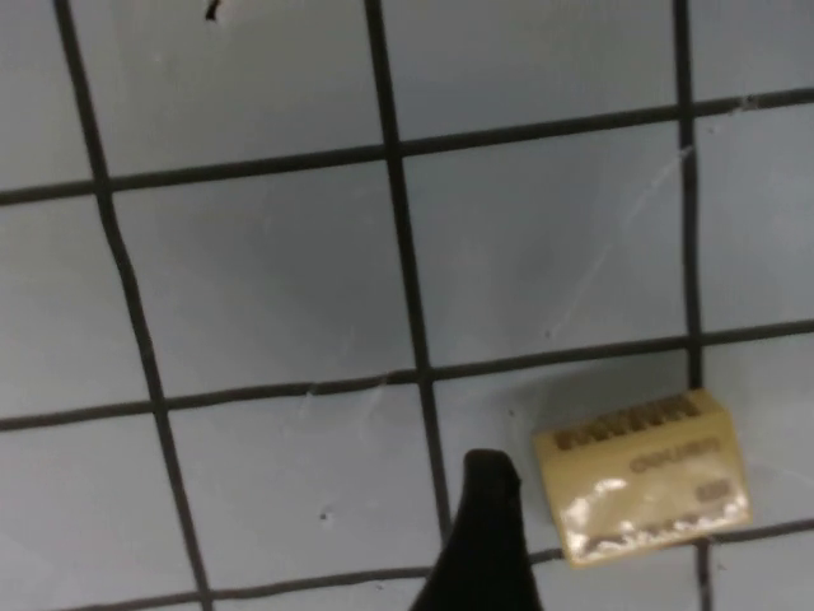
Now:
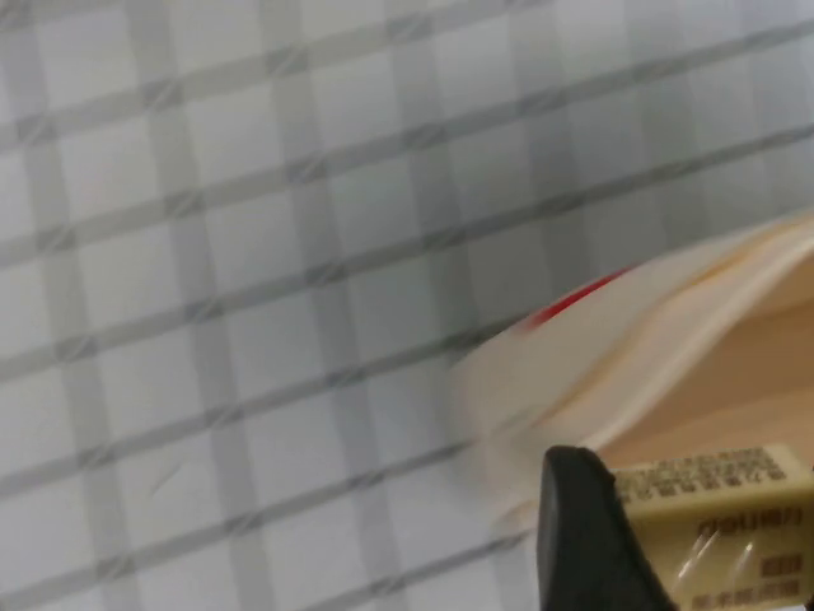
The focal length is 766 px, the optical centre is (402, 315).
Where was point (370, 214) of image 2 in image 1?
out of view
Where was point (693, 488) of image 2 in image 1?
moved
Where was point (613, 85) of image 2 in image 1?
out of view
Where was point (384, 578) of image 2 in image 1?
[620, 348]
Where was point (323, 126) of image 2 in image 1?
out of view
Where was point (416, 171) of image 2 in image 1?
out of view
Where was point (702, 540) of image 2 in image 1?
moved
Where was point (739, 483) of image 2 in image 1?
moved
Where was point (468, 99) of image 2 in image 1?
out of view
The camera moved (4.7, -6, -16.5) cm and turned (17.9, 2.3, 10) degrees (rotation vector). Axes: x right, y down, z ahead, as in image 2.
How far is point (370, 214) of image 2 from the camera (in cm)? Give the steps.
Same point in image 1: out of view, so can't triangulate
Depth by eye ≈ 31.1 cm
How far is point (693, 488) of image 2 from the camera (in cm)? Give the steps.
Same point in image 1: it moved, so can't triangulate
Depth by eye ≈ 11.3 cm
